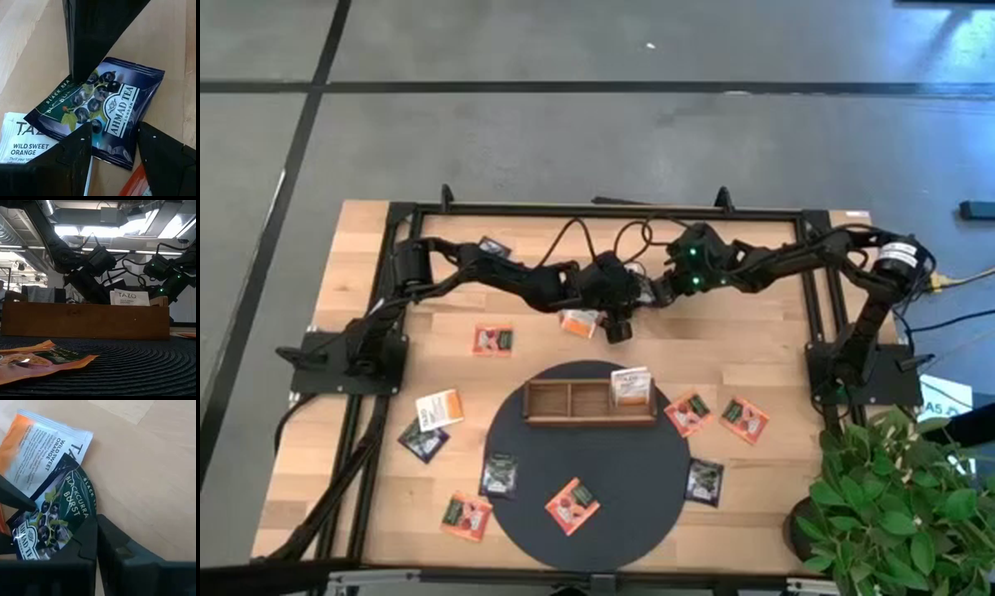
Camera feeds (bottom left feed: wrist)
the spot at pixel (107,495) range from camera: 11.3 centimeters
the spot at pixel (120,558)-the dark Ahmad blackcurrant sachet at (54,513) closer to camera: The spot at pixel (120,558)
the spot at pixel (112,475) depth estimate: 11.5 centimeters
